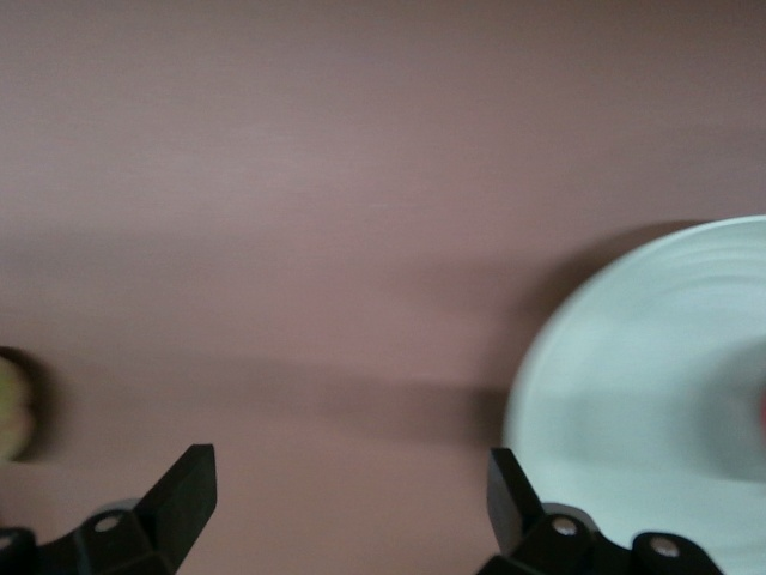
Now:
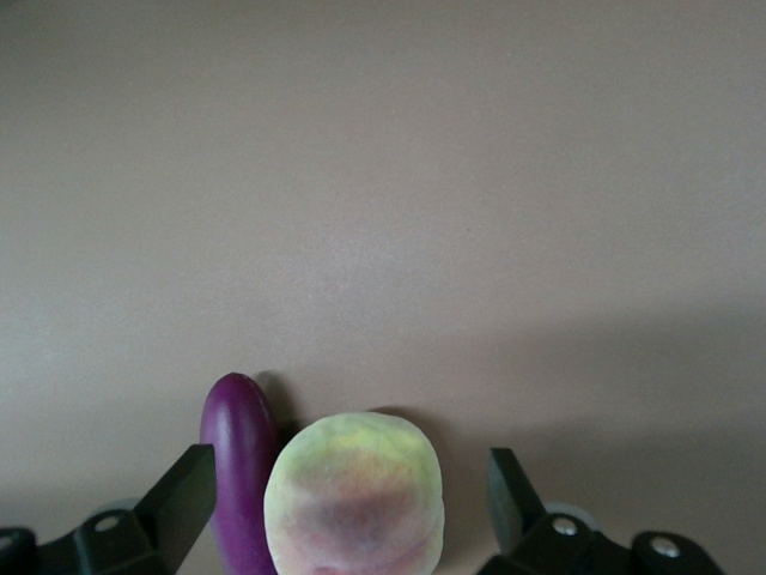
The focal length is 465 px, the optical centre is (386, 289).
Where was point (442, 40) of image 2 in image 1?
[72, 68]
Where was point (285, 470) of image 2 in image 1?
out of view
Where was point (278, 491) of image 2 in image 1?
out of view
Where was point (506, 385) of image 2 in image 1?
[84, 348]
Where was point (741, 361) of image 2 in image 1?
[224, 369]
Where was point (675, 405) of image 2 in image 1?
[182, 387]
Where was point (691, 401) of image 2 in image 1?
[192, 387]
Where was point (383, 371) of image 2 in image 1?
[2, 319]
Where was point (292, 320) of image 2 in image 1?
out of view
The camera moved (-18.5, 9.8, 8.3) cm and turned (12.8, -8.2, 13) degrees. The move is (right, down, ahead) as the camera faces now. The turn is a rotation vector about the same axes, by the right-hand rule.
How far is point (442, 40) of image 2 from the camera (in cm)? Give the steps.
In image 1: (72, 68)
Lens distortion: small
With the camera's turn undone = (72, 68) rotated by (-12.8, 8.2, -13) degrees = (151, 254)
Parallax in x = 151 − 442 = -291 px
Pixels from centre = 151 − 386 = -235 px
Depth = (focal length × move right − pixels from centre × move ahead) / parallax = (465 × (-18.5) − (-235) × 8.3) / (-291) = (-8602.5 − (-1950.5)) / (-291) = -6652 / (-291) = 22.9 cm
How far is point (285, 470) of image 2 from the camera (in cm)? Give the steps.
In image 1: out of view, so can't triangulate
Depth by eye ≈ 18.0 cm
